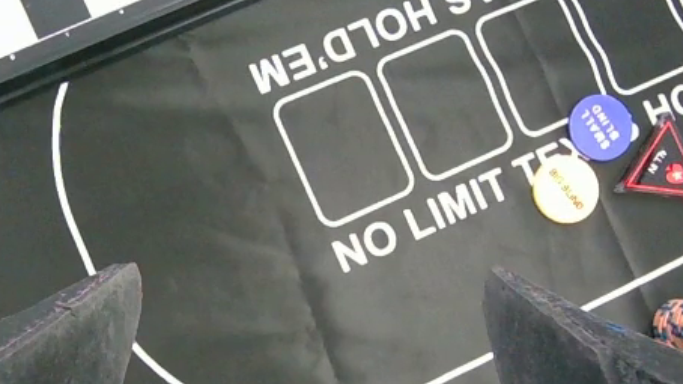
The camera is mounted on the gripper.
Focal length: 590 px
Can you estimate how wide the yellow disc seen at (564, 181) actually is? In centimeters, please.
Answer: around 4.8 cm
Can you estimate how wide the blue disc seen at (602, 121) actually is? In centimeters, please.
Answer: around 4.6 cm
